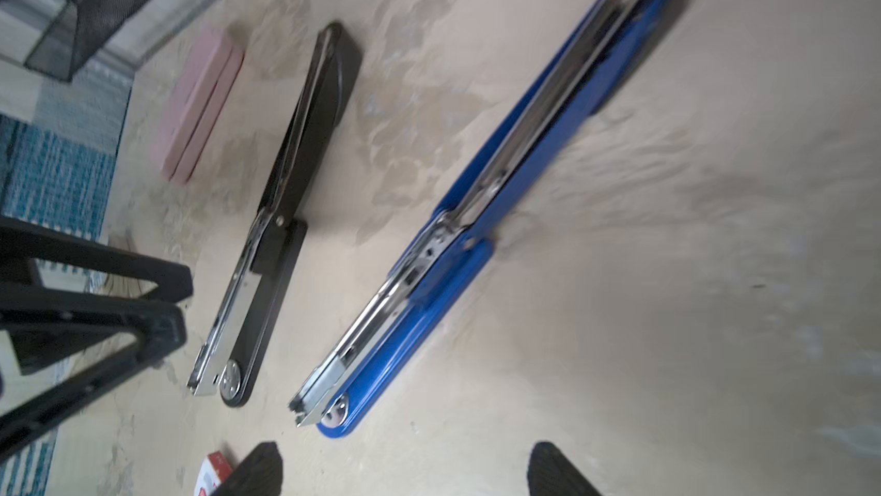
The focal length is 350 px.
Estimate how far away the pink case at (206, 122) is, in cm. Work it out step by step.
Actual size ≈ 15.7 cm
Edges: (178, 183), (240, 50)
Size in pixels = sqrt((240 - 178)^2 + (183 - 50)^2) = 147 px
Distance = focal length * actual size / size in pixels = 350 * 15.7 / 147 = 37.4 cm
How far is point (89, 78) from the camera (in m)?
0.62
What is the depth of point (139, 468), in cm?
35.9
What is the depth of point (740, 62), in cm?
14.2
